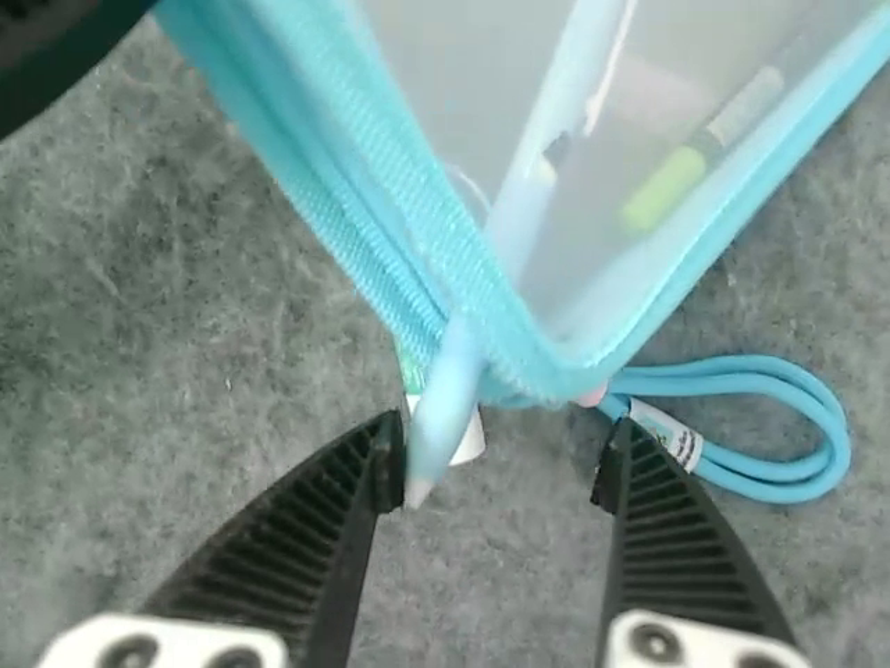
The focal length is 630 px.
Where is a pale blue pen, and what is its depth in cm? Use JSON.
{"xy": [591, 41], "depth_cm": 19.5}
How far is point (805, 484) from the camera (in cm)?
20.5
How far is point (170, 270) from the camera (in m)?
0.184
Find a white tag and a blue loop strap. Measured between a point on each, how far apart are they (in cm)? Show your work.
White tag: pixel (682, 439), depth ≈ 20.1 cm
Blue loop strap: pixel (796, 480), depth ≈ 20.6 cm
Offset in the image plane ≈ 4.2 cm
Depth offset = 20.6 − 20.1 = 0.5 cm
Straight-line distance = √(offset in the image plane² + depth offset²) = √(4.2² + 0.5²) = 4.2 cm
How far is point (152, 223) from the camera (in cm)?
18.2
